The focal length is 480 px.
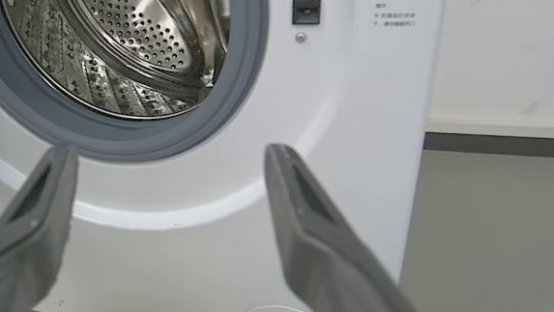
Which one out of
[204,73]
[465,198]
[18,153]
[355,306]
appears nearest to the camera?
[355,306]

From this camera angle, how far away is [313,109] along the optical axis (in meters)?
0.45

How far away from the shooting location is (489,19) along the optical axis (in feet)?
3.14

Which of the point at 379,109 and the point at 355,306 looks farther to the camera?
the point at 379,109

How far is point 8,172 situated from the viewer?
541 millimetres

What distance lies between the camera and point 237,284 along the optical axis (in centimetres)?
57.1

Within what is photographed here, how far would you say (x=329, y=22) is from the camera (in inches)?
15.95

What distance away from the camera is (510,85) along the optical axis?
1022mm

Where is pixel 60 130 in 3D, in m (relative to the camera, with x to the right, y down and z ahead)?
(-0.245, -0.028, 0.509)

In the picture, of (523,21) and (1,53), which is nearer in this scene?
(1,53)

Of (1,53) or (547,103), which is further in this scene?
(547,103)

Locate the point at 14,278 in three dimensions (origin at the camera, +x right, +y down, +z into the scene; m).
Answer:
(-0.043, 0.021, 0.073)

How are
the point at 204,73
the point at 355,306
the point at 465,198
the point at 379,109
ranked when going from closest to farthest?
the point at 355,306, the point at 379,109, the point at 204,73, the point at 465,198

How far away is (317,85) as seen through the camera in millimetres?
436

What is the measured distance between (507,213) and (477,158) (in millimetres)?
172

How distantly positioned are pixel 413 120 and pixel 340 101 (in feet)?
0.19

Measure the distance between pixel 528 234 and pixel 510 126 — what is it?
24.7cm

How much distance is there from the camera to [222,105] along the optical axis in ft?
1.51

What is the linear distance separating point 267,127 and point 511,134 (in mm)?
758

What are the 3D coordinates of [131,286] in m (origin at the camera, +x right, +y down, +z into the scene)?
(-0.186, 0.170, 0.603)

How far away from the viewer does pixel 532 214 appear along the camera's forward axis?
0.95 m

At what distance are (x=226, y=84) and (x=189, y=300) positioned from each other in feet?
0.99

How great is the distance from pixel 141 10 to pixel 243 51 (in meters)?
0.45
